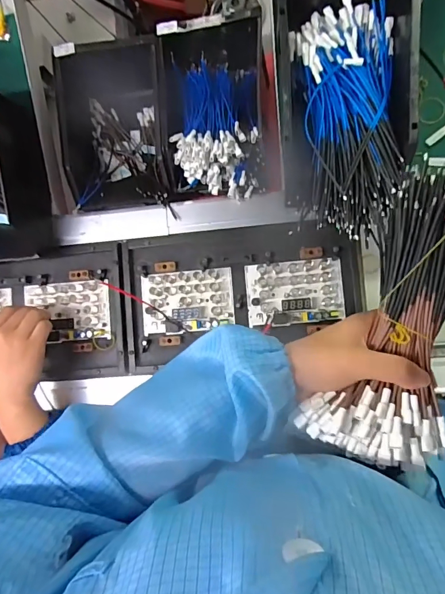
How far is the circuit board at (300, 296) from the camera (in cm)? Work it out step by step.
Opposite edges: (246, 296), (343, 286)
Real size ~ 13.8 cm
Size in pixels = sqrt((343 - 246)**2 + (296 - 286)**2) = 98 px
Focal length ~ 400 px
Depth = focal length * real size / size in pixels = 400 * 13.8 / 98 = 56.3 cm
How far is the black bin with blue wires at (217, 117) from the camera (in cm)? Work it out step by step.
Opposite edges: (212, 15), (223, 195)
Real size ~ 27.4 cm
Size in pixels = sqrt((223 - 212)**2 + (195 - 15)**2) = 180 px
Depth = focal length * real size / size in pixels = 400 * 27.4 / 180 = 60.9 cm
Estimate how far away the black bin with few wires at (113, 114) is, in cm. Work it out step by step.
Opposite edges: (104, 42), (122, 207)
Real size ~ 26.3 cm
Size in pixels = sqrt((122 - 104)**2 + (207 - 42)**2) = 166 px
Depth = focal length * real size / size in pixels = 400 * 26.3 / 166 = 63.4 cm
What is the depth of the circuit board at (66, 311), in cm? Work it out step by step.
Opposite edges: (25, 305), (110, 305)
Real size ~ 12.9 cm
Size in pixels = 110 - 25 = 85 px
Depth = focal length * real size / size in pixels = 400 * 12.9 / 85 = 60.7 cm
